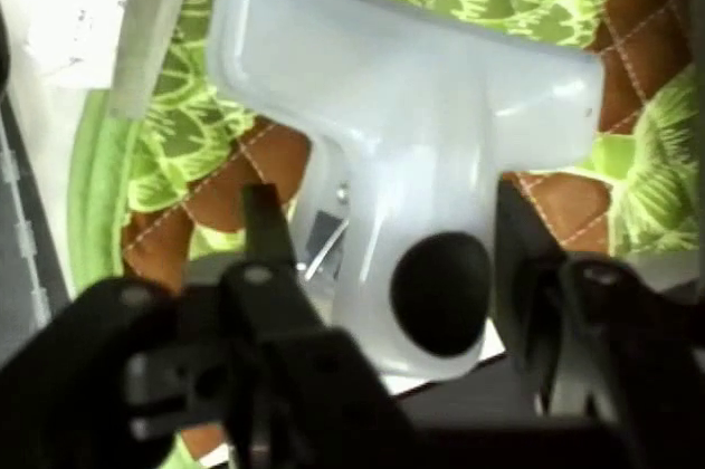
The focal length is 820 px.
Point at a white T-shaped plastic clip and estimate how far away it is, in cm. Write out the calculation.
Location: (436, 104)
Opposite edges: (332, 299), (422, 9)
Apparent size = √((422 − 332)² + (299 − 9)²) = 304 px
True size ≈ 6.0 cm
Distance from the camera = focal length × true size / apparent size = 820 × 6.0 / 304 = 16.2 cm
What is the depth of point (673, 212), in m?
0.252
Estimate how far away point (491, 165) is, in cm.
15.7
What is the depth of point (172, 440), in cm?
12.1
